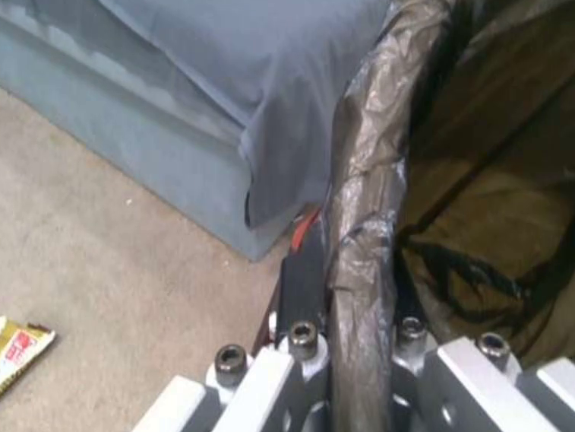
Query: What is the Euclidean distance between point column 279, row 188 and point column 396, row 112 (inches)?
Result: 16.8 in
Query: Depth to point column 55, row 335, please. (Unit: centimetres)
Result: 54.0 cm
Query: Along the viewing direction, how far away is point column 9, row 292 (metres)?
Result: 0.587 m
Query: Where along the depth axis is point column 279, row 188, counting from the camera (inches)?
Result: 21.4 in
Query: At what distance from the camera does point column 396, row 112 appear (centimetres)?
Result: 12.0 cm
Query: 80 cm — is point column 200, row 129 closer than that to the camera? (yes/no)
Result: Yes
